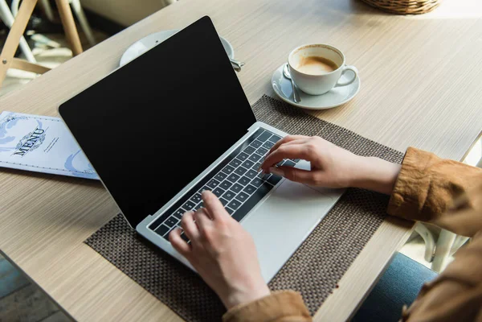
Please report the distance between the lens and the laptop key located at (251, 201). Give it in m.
~0.965m
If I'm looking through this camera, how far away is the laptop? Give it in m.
~1.001m
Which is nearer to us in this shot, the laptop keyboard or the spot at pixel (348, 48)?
the laptop keyboard
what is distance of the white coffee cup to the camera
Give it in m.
~1.098m
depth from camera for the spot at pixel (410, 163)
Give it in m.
~0.960m
